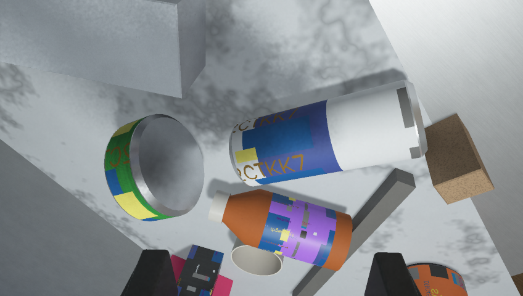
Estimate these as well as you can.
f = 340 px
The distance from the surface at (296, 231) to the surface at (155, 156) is 14 centimeters.
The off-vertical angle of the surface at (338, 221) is 1°.
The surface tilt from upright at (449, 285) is 0°.
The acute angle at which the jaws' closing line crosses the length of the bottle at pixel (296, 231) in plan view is 13°.
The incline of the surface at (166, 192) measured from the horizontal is 90°.
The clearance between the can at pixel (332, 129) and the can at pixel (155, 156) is 5 centimeters.
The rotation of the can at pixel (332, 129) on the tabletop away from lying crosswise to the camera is 24°.
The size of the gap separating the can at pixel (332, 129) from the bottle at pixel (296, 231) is 3 centimeters.
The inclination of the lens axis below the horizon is 49°.
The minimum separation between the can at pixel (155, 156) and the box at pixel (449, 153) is 18 centimeters.
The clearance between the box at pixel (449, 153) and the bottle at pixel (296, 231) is 9 centimeters.
